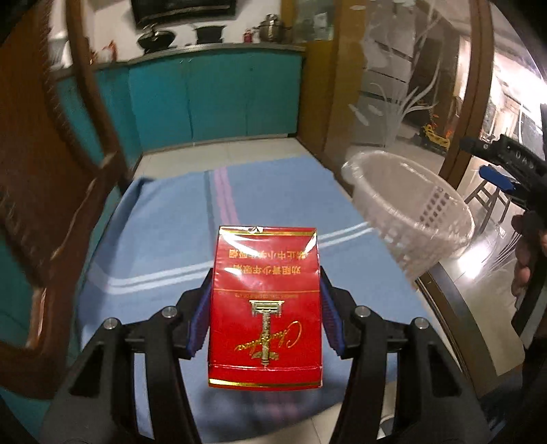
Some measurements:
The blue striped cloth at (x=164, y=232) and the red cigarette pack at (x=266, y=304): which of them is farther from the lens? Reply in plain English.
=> Of the pair the blue striped cloth at (x=164, y=232) and the red cigarette pack at (x=266, y=304), the one farther out is the blue striped cloth.
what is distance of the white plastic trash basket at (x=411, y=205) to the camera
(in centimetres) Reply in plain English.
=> Looking through the camera, the white plastic trash basket at (x=411, y=205) is about 42.4 centimetres away.
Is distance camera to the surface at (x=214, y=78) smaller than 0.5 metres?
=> No
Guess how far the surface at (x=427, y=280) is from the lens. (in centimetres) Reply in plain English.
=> Relative to the camera, the surface at (x=427, y=280) sits at a depth of 65.6 centimetres.
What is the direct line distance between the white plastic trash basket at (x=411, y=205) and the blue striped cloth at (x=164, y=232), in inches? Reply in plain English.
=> A straight line from the white plastic trash basket at (x=411, y=205) to the blue striped cloth at (x=164, y=232) would be 20.8 inches long.
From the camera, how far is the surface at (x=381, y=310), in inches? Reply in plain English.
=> Looking through the camera, the surface at (x=381, y=310) is about 7.6 inches away.
